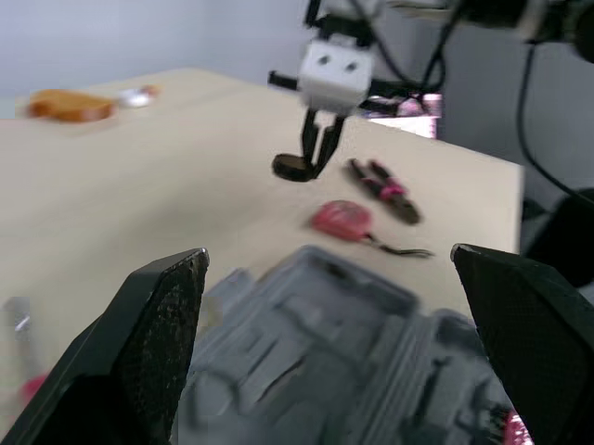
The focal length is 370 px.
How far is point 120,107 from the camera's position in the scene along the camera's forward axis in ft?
2.07

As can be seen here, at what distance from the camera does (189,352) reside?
86 mm

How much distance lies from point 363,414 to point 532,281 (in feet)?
0.60

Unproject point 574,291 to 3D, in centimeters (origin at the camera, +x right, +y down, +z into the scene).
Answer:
(5.0, 1.2, 6.7)

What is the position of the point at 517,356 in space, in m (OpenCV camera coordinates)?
(0.044, 0.027, 0.075)

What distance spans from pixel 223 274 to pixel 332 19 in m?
0.22

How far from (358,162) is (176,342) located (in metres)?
0.47

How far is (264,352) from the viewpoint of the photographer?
0.840 ft

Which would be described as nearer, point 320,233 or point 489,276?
point 489,276

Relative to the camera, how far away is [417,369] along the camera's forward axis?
0.25 metres

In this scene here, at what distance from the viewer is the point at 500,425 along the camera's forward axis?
0.23 meters

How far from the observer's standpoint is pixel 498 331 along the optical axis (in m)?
0.08

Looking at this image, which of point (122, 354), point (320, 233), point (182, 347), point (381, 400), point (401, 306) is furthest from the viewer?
point (320, 233)

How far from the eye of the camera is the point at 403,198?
457mm

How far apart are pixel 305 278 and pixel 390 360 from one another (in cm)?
10.2

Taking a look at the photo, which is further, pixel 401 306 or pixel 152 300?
pixel 401 306

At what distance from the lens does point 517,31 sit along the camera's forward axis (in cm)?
28.7

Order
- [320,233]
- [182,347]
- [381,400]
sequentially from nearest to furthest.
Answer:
[182,347] < [381,400] < [320,233]

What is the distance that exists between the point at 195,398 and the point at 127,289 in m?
0.18

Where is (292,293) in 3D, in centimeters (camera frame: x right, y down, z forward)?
(-0.7, 5.8, 30.6)

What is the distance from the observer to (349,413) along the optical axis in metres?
0.23

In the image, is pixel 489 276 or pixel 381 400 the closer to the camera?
pixel 489 276

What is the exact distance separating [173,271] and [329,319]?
8.98 inches
